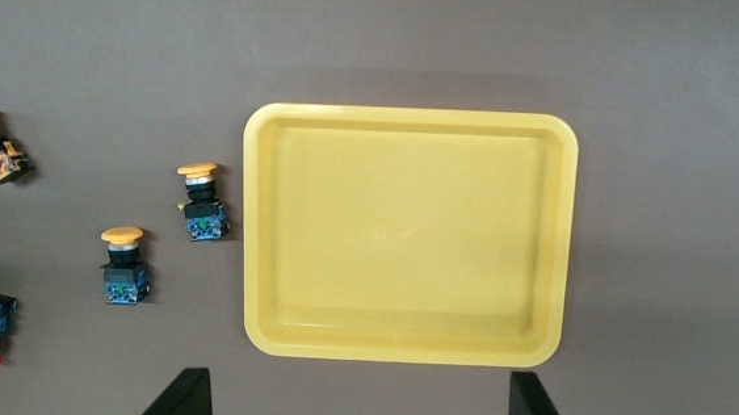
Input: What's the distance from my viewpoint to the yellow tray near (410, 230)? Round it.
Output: 55 centimetres
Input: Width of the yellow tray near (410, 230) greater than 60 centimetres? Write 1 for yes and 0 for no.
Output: 0
